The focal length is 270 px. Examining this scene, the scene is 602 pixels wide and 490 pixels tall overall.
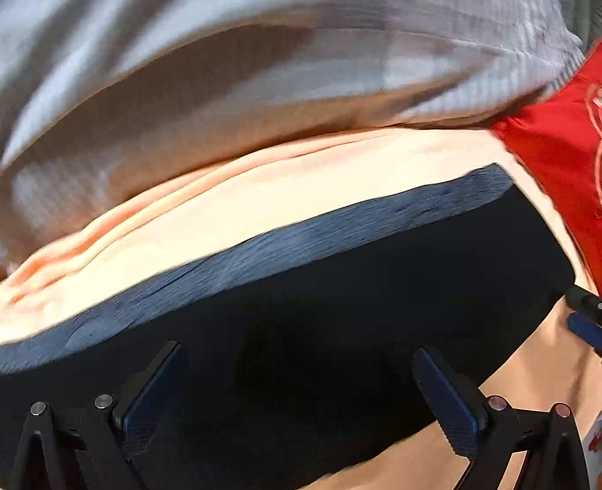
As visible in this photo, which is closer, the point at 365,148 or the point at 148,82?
the point at 148,82

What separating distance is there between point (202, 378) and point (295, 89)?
8.52 inches

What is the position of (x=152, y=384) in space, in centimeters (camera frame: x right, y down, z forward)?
(-5.3, 4.8, 7.6)

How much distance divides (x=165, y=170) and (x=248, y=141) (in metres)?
0.07

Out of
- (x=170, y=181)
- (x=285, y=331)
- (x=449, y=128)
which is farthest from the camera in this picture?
(x=449, y=128)

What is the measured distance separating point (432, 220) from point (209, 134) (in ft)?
0.65

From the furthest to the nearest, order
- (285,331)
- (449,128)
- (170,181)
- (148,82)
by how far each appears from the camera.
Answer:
1. (449,128)
2. (170,181)
3. (285,331)
4. (148,82)

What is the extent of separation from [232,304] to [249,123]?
137 millimetres

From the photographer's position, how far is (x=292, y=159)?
0.784ft

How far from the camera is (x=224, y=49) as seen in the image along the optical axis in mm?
130

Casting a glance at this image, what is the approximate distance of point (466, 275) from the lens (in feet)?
0.64

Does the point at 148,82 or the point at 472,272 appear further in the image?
the point at 472,272

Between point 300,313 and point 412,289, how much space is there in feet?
0.29

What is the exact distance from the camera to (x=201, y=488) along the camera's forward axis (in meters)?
0.12

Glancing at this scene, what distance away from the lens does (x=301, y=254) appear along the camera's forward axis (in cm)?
20.7

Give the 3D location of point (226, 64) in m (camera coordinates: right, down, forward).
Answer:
(-0.046, -0.116, 0.139)

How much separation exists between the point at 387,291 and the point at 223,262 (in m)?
0.13

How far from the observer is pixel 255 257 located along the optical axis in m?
0.21

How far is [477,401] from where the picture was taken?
6.1 centimetres

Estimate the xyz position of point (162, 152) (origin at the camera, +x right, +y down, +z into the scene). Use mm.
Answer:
(-106, -73, 180)

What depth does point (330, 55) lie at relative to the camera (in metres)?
0.16

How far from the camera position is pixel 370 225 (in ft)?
0.71
